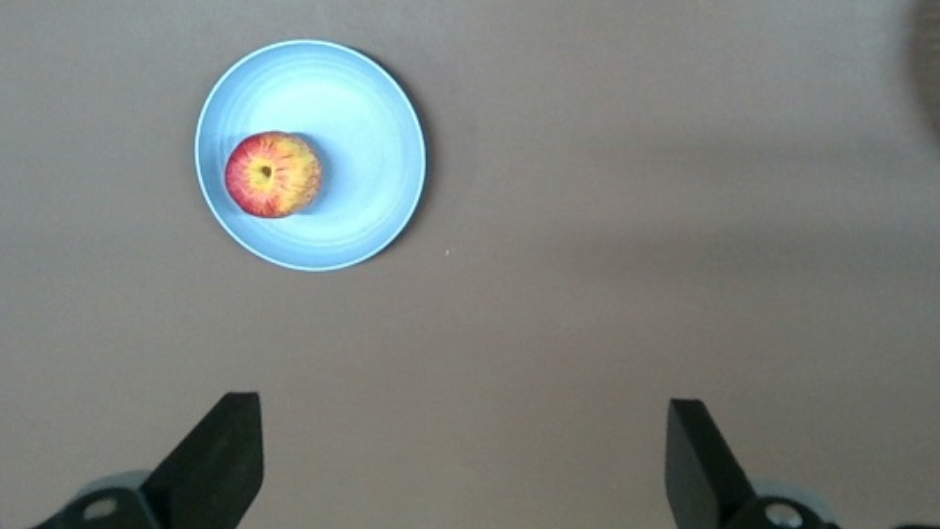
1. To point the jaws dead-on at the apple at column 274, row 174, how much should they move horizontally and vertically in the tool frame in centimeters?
17.9 centimetres left / 3.1 centimetres up
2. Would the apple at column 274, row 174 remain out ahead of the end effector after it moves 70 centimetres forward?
No
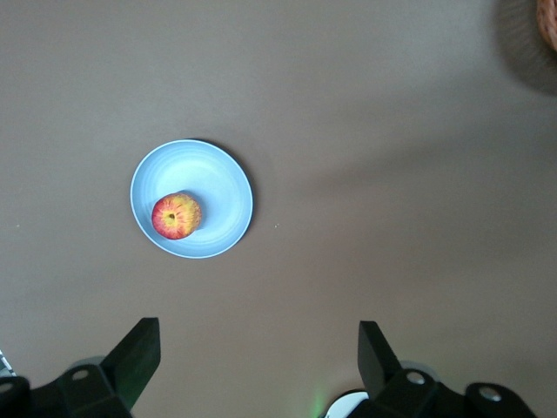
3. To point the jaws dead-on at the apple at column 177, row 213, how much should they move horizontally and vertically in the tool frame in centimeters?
14.9 centimetres left / 3.0 centimetres up
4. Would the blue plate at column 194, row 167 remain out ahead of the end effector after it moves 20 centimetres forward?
Yes
